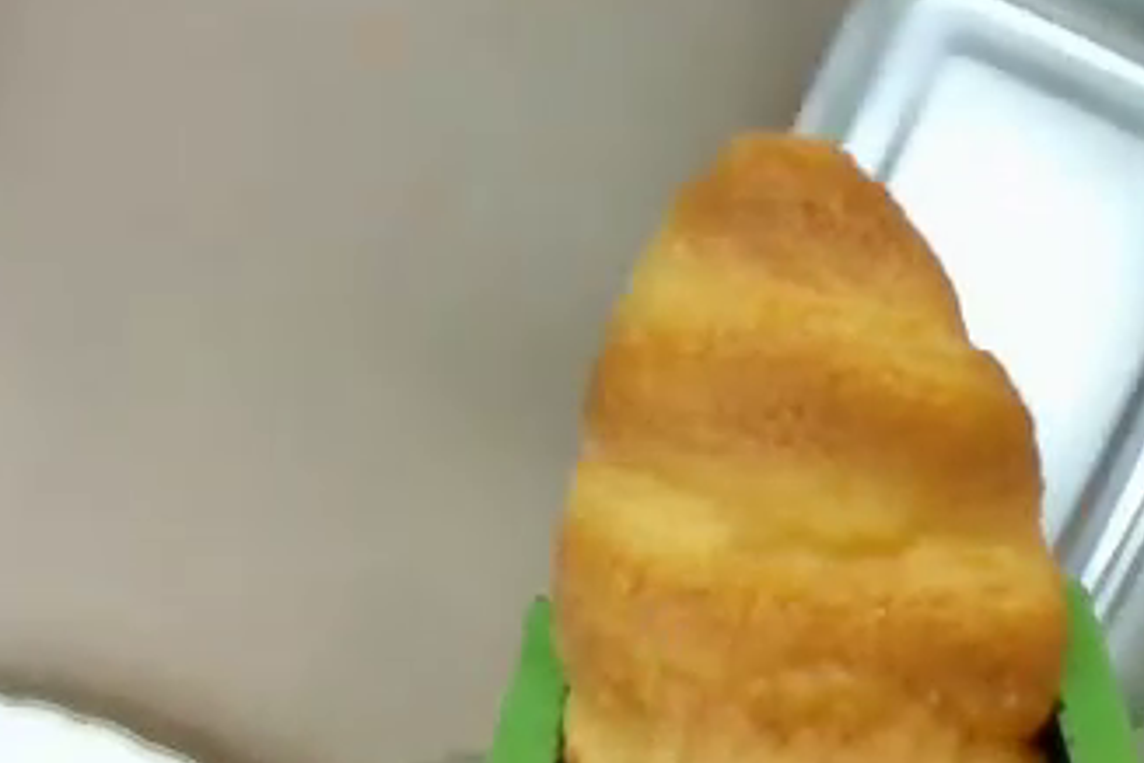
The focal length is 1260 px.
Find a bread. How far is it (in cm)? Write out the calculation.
Pixel: (813, 544)
Opposite edges: (549, 603), (1069, 651)
Size in the image = √((1069 − 549)² + (651 − 603)²) = 522 px
Real size ≈ 5.0 cm
Distance = focal length × real size ÷ size in the image = 1260 × 5.0 ÷ 522 = 12.1 cm
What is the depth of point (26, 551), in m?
0.282
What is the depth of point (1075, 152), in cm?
26.8
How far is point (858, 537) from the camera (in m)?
0.113
